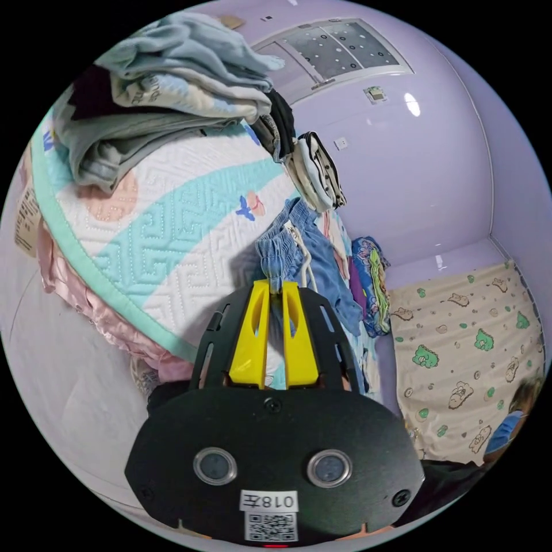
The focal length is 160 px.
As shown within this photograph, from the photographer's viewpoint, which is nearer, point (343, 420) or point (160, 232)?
point (343, 420)

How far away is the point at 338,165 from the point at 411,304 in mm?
1930

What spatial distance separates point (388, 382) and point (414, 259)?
196.5 cm

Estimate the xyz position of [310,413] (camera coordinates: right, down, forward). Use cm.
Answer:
(1.1, 4.5, 4.4)

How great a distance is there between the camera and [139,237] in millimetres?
137

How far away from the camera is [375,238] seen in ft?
6.802

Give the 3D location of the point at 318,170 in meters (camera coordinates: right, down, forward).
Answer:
(0.196, -0.524, 0.649)

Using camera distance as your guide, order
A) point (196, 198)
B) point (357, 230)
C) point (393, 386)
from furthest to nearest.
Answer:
1. point (357, 230)
2. point (393, 386)
3. point (196, 198)

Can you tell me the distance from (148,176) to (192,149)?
10.7 centimetres

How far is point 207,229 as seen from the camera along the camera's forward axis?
20.7cm

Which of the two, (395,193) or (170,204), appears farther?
(395,193)

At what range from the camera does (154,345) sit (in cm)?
18.7

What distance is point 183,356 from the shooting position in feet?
0.572

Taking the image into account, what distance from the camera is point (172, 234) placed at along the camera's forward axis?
6.61 inches

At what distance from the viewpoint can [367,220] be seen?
75.68 inches

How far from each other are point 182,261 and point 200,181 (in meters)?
0.129

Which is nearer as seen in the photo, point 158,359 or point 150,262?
point 150,262

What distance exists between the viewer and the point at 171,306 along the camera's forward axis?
168 millimetres

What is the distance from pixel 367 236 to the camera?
2.072 meters

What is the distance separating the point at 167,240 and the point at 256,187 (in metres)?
0.265

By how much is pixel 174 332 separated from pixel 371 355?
1612 mm

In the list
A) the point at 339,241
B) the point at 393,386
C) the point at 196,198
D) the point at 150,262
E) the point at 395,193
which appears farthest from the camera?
the point at 395,193

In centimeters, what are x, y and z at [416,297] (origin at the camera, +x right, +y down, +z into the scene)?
(182.3, 21.7, 164.8)
